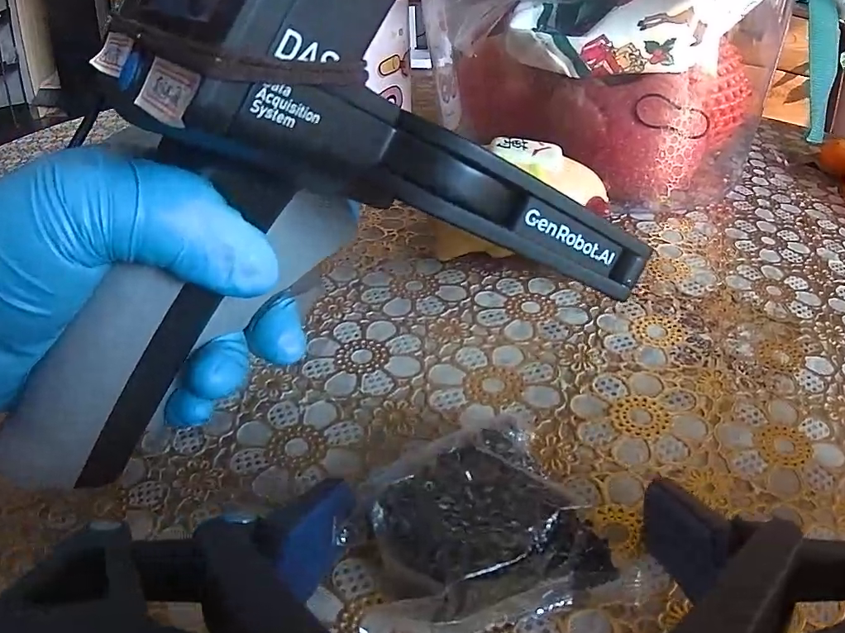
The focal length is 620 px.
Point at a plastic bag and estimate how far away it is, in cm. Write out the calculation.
Location: (476, 535)
Endpoints: (381, 559), (575, 499)
Span in pixels = √((575 − 381)² + (559 − 499)²) = 203 px
Real span ≈ 4.8 cm
Depth = focal length × real span ÷ span in pixels = 620 × 4.8 ÷ 203 = 14.7 cm
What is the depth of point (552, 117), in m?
0.285
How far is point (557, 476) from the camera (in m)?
0.173
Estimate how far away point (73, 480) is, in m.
0.121
